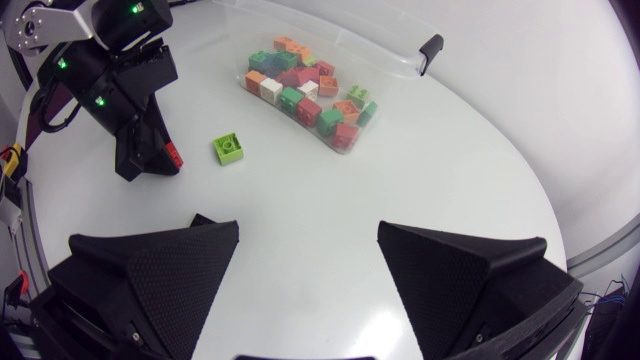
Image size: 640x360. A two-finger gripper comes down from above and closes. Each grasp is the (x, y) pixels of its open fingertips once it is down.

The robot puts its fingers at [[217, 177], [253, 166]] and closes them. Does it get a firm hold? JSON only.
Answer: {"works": false, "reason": "misses"}

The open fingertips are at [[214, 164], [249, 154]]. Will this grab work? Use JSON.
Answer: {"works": true}

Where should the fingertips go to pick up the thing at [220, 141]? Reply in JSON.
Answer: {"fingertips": [[211, 159], [247, 145]]}

